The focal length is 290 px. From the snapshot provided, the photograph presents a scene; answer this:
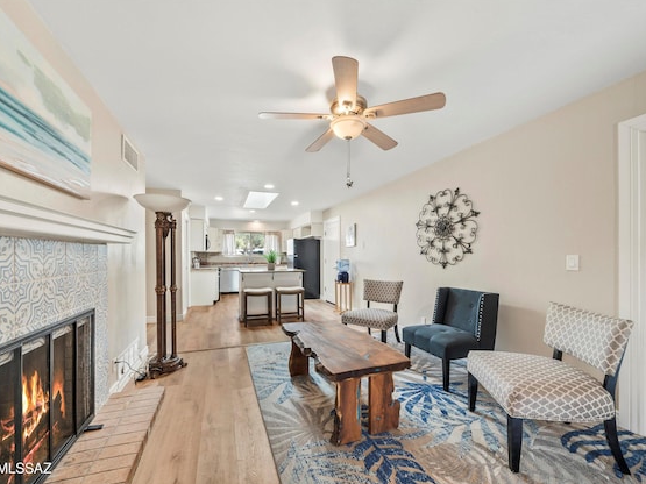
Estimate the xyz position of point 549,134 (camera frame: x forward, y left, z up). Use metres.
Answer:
(2.38, -1.87, 0.88)

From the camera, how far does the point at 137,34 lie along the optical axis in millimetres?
1470

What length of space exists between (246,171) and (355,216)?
258 centimetres

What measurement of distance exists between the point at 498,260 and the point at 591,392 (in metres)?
1.45

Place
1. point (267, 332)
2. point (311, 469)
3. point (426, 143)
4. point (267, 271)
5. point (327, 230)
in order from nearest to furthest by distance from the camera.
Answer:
point (311, 469) < point (426, 143) < point (267, 332) < point (267, 271) < point (327, 230)

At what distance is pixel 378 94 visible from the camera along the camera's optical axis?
202 cm

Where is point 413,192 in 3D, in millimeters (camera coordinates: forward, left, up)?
(4048, -1273, 693)

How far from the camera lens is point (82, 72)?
1772 millimetres

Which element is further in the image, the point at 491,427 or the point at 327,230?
the point at 327,230

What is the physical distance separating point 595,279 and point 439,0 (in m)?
2.13

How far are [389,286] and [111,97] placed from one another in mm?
3561

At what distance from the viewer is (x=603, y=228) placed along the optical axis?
204 centimetres

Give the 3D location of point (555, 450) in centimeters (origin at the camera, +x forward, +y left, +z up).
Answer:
(172, -139, -125)

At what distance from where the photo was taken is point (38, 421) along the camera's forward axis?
1.36 m

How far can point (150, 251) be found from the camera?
479cm

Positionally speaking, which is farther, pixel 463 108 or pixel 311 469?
pixel 463 108

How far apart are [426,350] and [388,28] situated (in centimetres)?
248

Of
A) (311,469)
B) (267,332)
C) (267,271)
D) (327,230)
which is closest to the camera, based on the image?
(311,469)

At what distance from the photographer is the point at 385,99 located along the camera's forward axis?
6.80ft

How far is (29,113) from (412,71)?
1.93 metres

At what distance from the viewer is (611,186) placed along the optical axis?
199 cm

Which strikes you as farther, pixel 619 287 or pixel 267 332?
pixel 267 332

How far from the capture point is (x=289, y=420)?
2.05m
